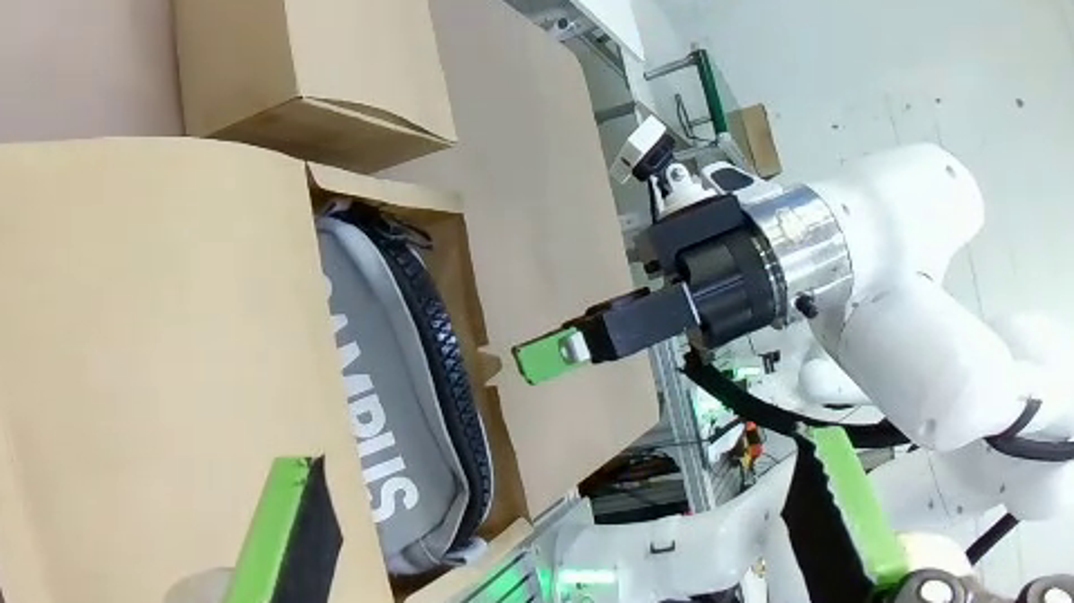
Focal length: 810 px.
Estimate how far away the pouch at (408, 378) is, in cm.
46.3
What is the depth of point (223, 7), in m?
0.424
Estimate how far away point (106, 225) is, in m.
0.285
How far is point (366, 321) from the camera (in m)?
0.447
